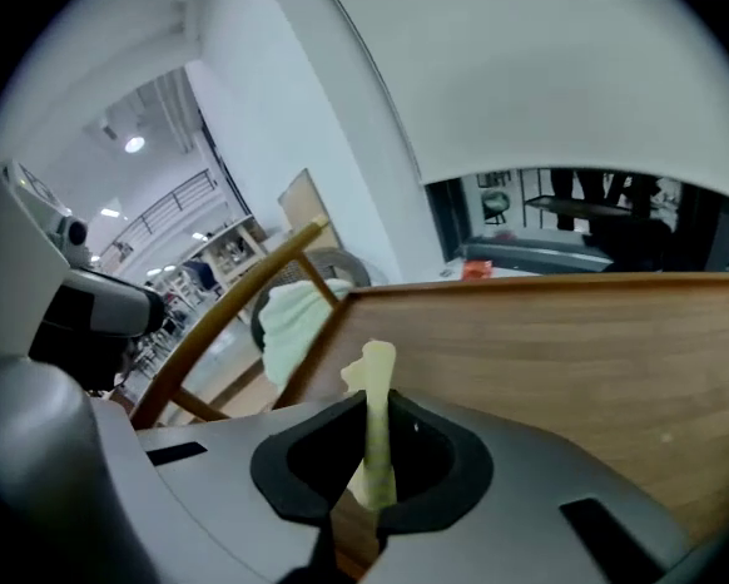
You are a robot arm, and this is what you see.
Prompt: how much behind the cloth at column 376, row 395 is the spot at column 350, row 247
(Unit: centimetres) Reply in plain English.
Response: The spot at column 350, row 247 sits 74.7 cm further back.

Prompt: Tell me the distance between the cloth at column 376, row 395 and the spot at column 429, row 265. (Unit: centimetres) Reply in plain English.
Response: It comes to 68.0 cm.

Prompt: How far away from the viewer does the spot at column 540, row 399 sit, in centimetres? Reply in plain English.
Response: Maybe 9.6 cm.

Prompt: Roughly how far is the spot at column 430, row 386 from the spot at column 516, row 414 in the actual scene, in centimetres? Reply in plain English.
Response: Roughly 7.5 cm in a straight line.

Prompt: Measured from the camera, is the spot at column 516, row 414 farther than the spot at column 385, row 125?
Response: no

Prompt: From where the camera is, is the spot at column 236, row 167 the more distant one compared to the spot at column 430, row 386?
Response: yes

